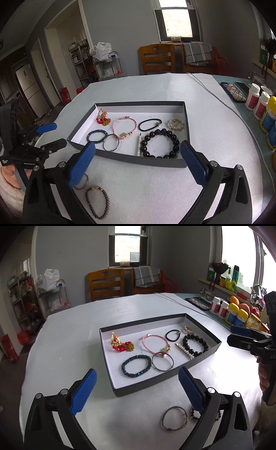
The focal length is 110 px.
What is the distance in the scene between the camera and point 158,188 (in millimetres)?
151

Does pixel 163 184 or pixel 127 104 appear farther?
pixel 127 104

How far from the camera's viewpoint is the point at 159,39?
3.284ft

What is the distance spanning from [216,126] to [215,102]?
0.112 meters

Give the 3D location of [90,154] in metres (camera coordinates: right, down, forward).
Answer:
(-0.046, 0.042, 0.094)

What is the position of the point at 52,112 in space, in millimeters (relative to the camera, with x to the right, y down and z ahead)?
(-2337, -23, 2290)

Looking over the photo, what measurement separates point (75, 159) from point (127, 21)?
139.6 centimetres

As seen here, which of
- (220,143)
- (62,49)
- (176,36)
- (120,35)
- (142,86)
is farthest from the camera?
(62,49)

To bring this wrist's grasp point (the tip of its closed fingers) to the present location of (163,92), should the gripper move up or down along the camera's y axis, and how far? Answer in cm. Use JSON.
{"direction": "up", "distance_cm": 11.8}

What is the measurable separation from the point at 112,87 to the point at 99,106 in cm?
22.5

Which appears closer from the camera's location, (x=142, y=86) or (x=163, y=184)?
(x=163, y=184)

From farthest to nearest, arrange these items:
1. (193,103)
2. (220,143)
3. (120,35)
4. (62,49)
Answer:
1. (62,49)
2. (120,35)
3. (193,103)
4. (220,143)

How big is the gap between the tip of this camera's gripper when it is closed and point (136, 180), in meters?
0.101

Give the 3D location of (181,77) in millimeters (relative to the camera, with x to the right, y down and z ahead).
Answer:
(225, -179, 479)

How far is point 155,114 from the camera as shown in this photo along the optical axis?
0.305 m

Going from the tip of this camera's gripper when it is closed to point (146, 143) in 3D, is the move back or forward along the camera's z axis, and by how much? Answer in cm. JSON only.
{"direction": "forward", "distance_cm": 9.4}

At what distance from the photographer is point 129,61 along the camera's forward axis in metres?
1.243

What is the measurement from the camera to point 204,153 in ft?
0.592

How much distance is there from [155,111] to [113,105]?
135mm

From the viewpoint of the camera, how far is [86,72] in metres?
2.144

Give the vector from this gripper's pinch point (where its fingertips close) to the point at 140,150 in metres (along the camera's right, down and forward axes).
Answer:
(0.007, 0.046, 0.092)

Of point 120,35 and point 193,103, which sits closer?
point 193,103

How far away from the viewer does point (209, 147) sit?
187 mm

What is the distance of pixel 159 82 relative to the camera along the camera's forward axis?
48.3cm

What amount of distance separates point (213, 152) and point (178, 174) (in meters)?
0.094

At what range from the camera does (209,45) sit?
0.716m

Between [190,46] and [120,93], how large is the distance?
3.029 ft
